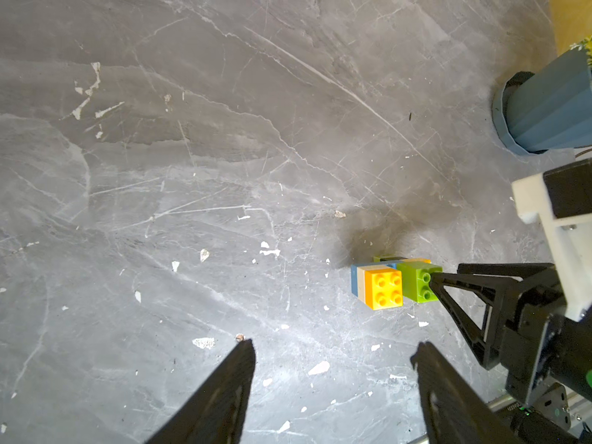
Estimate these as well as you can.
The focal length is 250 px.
Along where the gripper points, the separation between its tips and the yellow lego brick at (384, 281) is 133 millimetres.
Compared with the jaws, the yellow lego brick at (384, 281) is off to the right.
Laterally, the lime green brick at (416, 272) lies away from the gripper tips by 86 millimetres right.
